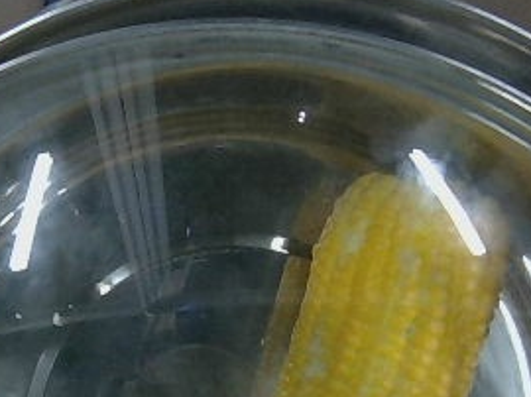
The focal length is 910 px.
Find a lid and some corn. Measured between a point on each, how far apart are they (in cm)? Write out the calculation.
Lid: at (12, 327), depth ≈ 26.8 cm
Corn: at (402, 293), depth ≈ 23.6 cm
Gap across the image ≈ 10.7 cm
Depth gap = 26.8 - 23.6 = 3.2 cm
Distance = √(gap across the image² + depth gap²) = √(10.7² + 3.2²) = 11.2 cm
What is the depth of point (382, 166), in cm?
23.2
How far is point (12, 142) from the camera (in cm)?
20.5
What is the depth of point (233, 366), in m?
0.299
